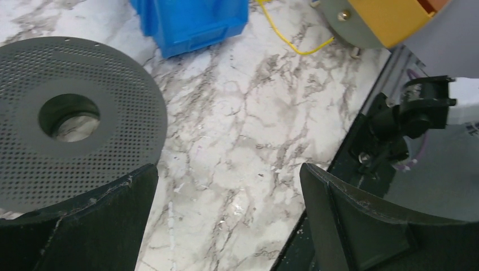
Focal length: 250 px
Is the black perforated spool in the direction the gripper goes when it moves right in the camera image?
no
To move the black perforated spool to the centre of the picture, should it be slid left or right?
right
